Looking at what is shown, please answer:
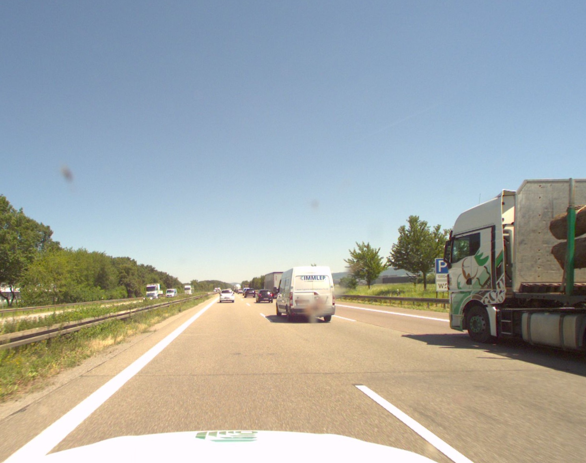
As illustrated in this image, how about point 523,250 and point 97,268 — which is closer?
point 523,250

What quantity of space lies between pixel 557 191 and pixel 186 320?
14.1 m

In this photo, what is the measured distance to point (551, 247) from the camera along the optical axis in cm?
910

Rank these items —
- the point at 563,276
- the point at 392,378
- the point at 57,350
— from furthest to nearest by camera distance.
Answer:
the point at 563,276, the point at 57,350, the point at 392,378

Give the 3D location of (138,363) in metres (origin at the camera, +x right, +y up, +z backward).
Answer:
(-3.28, -2.73, -7.39)

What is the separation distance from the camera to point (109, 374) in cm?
607

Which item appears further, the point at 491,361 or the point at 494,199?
the point at 494,199

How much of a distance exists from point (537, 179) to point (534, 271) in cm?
215

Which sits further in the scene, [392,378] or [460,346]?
[460,346]

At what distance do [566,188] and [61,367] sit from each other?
10995mm

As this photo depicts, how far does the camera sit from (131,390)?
16.6 feet

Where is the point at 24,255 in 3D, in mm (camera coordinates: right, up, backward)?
(-44226, -3511, -55974)

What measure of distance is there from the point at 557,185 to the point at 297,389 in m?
7.25

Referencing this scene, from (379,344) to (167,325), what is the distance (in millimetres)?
8596

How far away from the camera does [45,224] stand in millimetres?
69122

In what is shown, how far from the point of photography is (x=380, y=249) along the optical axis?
53.6 m

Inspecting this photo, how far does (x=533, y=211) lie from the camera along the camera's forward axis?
9600 millimetres

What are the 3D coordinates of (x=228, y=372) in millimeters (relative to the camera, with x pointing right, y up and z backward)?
(-1170, -2478, -6470)

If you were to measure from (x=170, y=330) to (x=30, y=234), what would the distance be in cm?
6282

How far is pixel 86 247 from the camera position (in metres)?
70.9

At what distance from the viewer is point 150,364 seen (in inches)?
277

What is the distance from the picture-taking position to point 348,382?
6004mm

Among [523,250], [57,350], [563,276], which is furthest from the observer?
[523,250]
